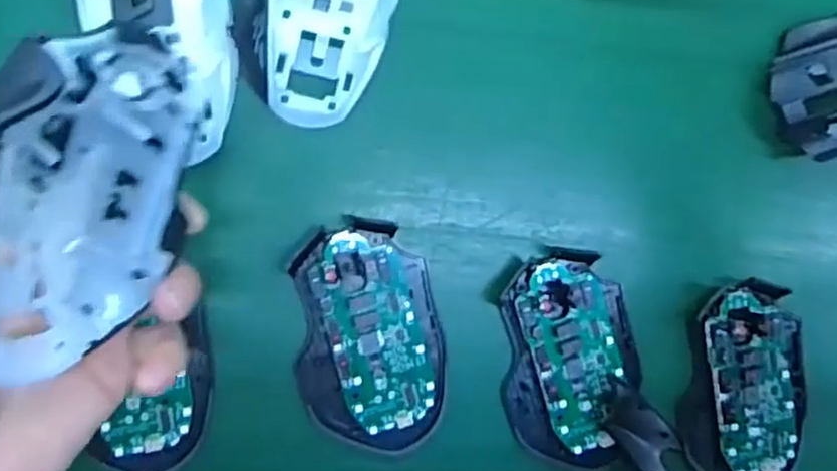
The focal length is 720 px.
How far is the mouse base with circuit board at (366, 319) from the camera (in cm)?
36.0
